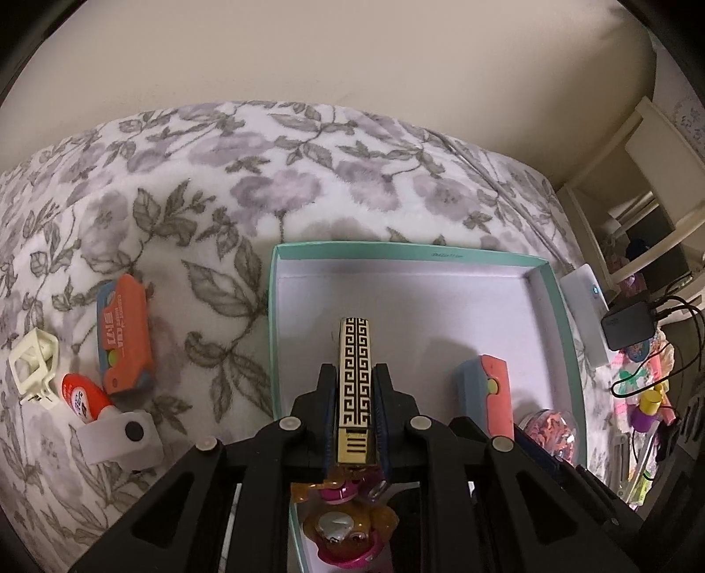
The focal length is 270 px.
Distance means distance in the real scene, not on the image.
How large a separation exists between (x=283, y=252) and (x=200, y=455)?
11.1cm

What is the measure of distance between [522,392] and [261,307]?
0.20 metres

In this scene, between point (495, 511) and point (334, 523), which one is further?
point (334, 523)

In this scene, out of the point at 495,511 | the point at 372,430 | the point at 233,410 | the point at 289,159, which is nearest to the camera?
the point at 495,511

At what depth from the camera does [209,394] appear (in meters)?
0.13

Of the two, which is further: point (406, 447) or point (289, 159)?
point (289, 159)

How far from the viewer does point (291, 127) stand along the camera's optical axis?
22.2 cm

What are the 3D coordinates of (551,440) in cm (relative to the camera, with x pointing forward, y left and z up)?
(13.7, -14.5, -9.9)

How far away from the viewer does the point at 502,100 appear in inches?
9.58

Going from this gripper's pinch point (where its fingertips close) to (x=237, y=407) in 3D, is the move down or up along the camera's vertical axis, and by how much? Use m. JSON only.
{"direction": "down", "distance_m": 0.022}

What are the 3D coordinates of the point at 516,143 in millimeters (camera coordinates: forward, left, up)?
(303, -251, 244)

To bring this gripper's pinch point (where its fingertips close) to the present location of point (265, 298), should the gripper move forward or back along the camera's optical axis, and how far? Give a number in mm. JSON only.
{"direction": "forward", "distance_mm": 27}

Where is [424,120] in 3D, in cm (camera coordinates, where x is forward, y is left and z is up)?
(28.5, -9.4, 23.7)

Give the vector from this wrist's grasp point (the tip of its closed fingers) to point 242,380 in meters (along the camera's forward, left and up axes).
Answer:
(0.008, 0.061, -0.008)

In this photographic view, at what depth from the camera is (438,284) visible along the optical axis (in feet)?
0.61

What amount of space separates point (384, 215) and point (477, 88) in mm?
247

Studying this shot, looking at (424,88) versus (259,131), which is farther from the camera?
(424,88)

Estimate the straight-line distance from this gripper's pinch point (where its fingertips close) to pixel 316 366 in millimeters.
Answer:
26

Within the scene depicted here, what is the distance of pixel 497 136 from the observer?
29.9cm

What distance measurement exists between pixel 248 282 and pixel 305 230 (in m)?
0.05

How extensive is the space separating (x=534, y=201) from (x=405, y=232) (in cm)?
23.5

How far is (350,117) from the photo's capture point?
247mm

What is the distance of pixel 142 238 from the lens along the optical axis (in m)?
0.15

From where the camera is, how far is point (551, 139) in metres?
0.28

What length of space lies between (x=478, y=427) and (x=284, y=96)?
1.183ft

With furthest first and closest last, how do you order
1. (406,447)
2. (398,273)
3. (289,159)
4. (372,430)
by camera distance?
1. (289,159)
2. (398,273)
3. (372,430)
4. (406,447)

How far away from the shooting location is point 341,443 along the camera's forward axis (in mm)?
90
